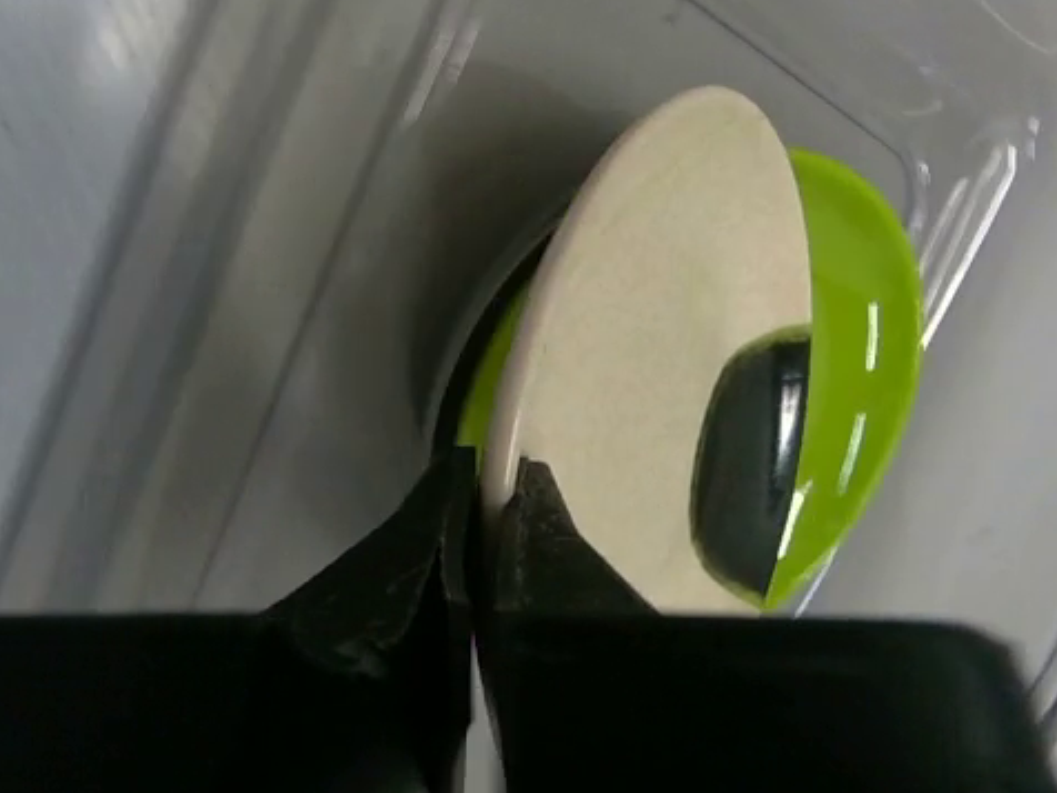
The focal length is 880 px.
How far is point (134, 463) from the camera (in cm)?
20.1
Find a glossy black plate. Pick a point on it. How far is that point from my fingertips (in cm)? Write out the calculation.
Where the fingertips would meet: pixel (492, 474), depth: about 14.9 cm
Glossy black plate: pixel (751, 465), depth: about 22.1 cm
Forward = object depth - fingertip depth = 22.1 - 14.9 = 7.2 cm
Right of the fingertips: about 6.3 cm
Down from the fingertips: about 0.6 cm
Total distance = sqrt(forward^2 + right^2 + down^2) = sqrt(7.2^2 + 6.3^2 + 0.6^2) = 9.6 cm
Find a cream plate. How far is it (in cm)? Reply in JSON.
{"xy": [651, 347], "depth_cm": 18.5}
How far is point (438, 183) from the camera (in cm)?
21.3
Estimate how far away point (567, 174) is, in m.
0.23
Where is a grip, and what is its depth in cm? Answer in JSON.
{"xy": [480, 494], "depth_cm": 12.1}
